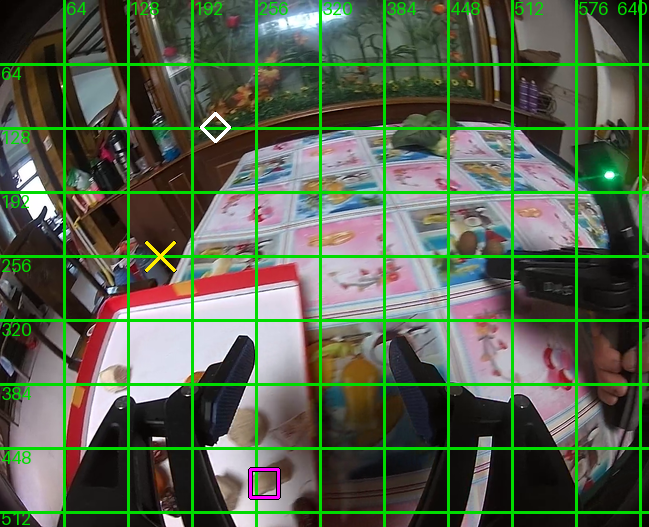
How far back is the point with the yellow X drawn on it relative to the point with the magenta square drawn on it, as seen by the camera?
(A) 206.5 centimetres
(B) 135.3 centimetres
(B) 135.3 centimetres

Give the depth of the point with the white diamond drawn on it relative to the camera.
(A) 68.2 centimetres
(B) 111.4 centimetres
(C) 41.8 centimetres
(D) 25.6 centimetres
(B) 111.4 centimetres

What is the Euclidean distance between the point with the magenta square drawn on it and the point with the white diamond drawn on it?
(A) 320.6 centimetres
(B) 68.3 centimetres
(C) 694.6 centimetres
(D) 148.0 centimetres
(D) 148.0 centimetres

